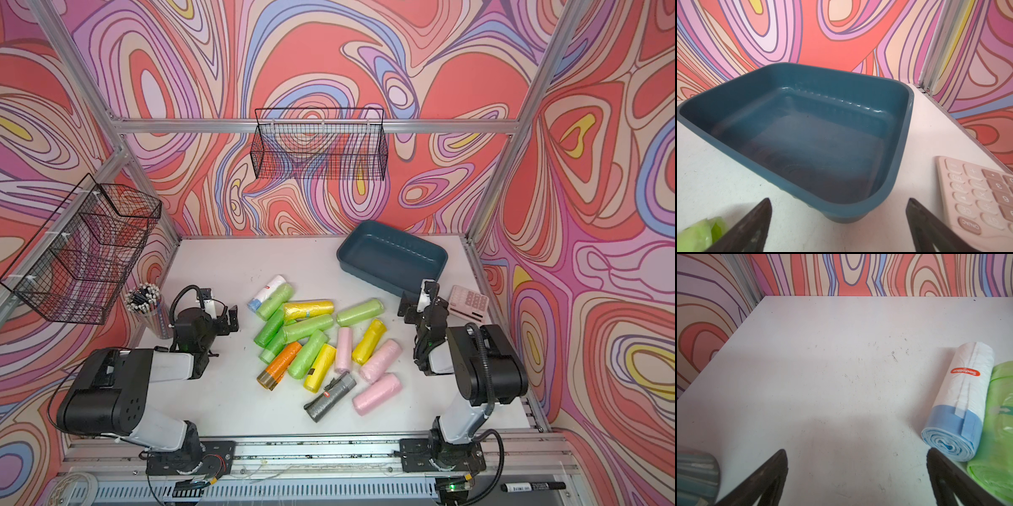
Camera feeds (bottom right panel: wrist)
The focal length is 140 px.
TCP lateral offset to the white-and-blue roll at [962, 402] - 105mm right
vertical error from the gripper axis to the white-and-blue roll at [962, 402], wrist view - 5mm up
